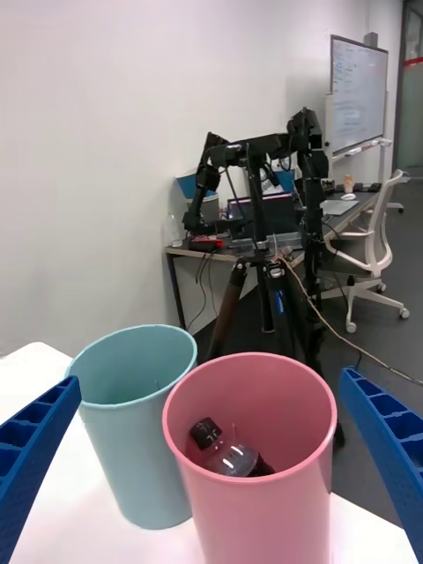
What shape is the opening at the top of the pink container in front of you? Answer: The opening of the pink container is round.
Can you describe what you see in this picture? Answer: Between two blue gripper fingers, a light blue bin and a pink bin with a bottle inside stand on a white surface, with a black robotic arm on a stand, a desk, a white office chair and a whiteboard in the background.
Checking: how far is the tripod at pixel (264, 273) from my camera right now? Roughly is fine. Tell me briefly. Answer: The tripod at pixel (264, 273) sits 0.9 m from the camera.
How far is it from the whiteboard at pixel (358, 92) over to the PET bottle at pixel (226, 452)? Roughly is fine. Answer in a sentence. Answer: The vector from the whiteboard at pixel (358, 92) to the PET bottle at pixel (226, 452) has a length of 3.9 m.
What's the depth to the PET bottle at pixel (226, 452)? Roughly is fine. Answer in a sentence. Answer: In this image, the depth of the PET bottle at pixel (226, 452) is roughly 0.4 m.
